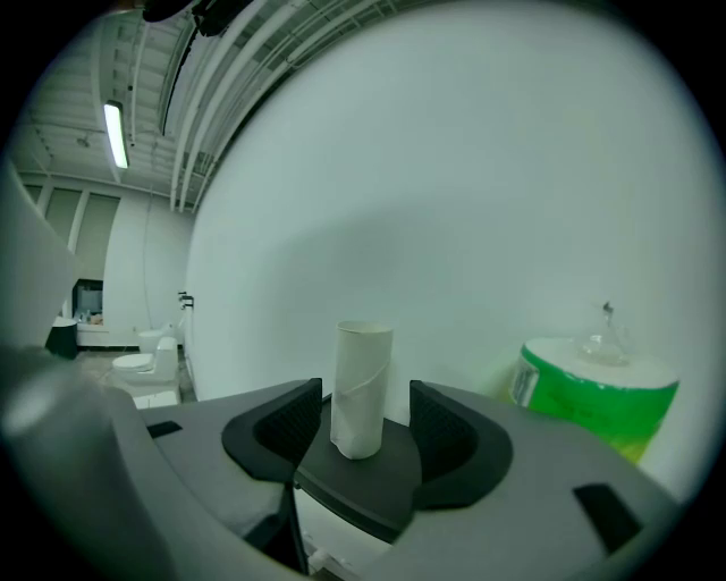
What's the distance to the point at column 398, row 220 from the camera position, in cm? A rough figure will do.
15 cm.
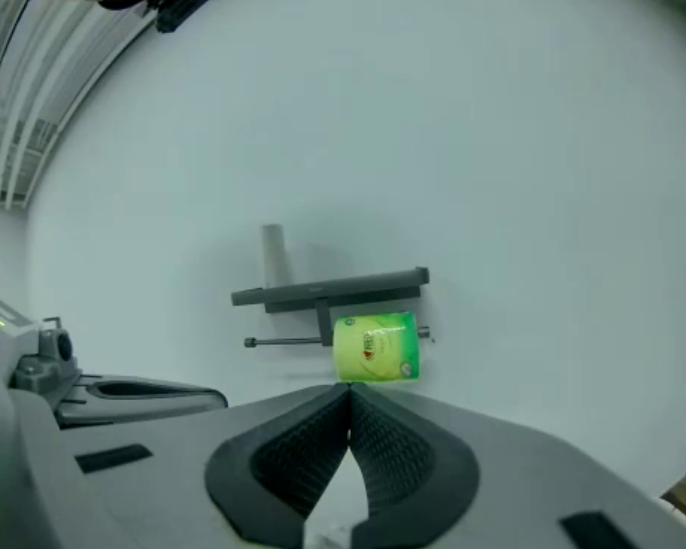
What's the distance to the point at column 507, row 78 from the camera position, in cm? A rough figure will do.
29 cm.
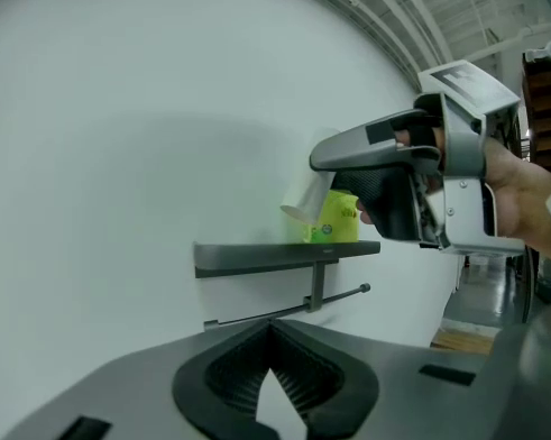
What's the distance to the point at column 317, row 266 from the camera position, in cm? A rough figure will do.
20 cm.
